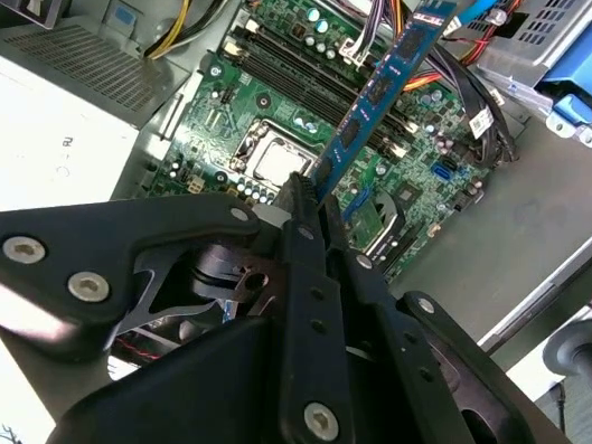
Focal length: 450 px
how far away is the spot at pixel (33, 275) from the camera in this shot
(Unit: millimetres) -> 69
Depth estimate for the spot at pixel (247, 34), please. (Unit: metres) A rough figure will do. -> 0.32
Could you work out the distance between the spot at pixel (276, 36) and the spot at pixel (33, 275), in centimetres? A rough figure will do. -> 29
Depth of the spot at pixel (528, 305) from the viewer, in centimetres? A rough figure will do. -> 26
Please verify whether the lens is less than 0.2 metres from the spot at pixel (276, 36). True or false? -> False.
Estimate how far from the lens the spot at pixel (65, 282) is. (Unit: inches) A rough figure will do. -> 3
